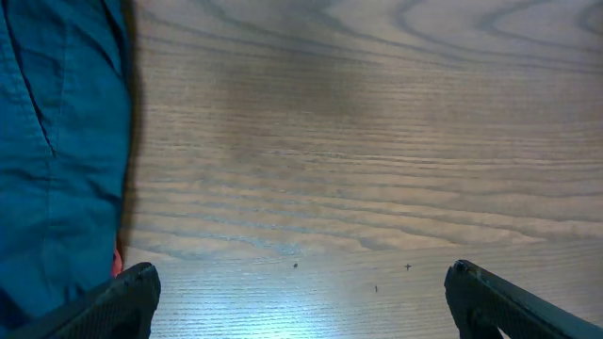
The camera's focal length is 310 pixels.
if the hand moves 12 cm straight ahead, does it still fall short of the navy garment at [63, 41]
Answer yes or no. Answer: yes
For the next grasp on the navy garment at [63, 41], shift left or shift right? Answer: left
